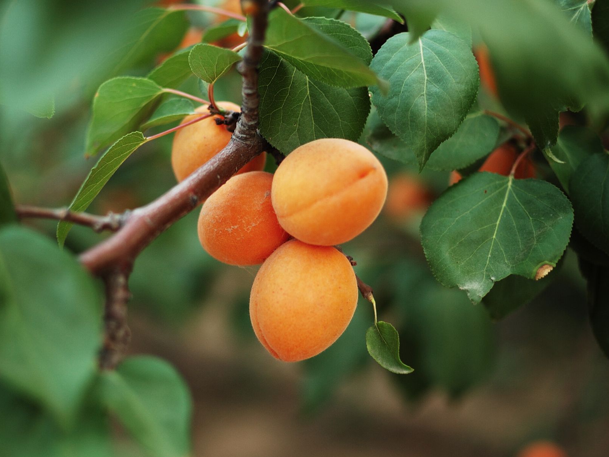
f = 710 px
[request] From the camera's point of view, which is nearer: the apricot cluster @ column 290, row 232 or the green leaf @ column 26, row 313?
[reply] green leaf
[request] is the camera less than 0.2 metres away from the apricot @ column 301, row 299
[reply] No
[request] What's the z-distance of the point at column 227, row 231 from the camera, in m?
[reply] 0.298
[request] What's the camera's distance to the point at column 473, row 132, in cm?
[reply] 34.3
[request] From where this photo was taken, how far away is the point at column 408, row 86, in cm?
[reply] 29.6
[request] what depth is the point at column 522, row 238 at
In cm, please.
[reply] 30.4
